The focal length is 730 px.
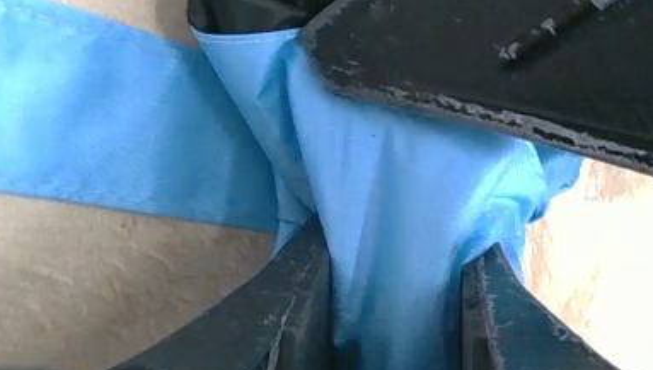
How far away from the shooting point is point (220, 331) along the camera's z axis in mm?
92

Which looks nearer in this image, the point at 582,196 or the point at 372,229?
the point at 372,229

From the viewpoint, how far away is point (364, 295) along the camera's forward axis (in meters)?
0.116

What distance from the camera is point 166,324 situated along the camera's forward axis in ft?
0.457

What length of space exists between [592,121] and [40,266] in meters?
0.088

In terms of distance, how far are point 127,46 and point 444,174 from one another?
0.058 meters

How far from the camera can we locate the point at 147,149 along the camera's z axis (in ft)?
0.434

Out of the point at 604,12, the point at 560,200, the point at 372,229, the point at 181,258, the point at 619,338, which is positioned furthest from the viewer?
the point at 619,338

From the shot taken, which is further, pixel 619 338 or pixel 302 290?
pixel 619 338

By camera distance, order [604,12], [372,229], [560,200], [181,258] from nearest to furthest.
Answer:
[604,12] → [372,229] → [181,258] → [560,200]

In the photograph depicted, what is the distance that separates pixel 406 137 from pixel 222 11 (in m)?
0.038

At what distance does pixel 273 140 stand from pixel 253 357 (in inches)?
2.19

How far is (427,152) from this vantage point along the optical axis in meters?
0.114

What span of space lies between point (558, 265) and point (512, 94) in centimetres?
13.9

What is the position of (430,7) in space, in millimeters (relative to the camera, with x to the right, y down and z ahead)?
(15, -26, 105)

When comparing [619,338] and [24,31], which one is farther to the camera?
[619,338]

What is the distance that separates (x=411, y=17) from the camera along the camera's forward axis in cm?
10.6

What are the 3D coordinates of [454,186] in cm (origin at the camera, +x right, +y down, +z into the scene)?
(2.0, 0.0, 11.3)

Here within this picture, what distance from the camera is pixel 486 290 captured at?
103 millimetres

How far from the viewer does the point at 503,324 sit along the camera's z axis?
0.298 feet

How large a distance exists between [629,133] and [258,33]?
0.061 m

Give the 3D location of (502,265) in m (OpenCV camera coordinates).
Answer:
(0.028, 0.013, 0.114)

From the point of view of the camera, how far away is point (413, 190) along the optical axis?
0.373 ft
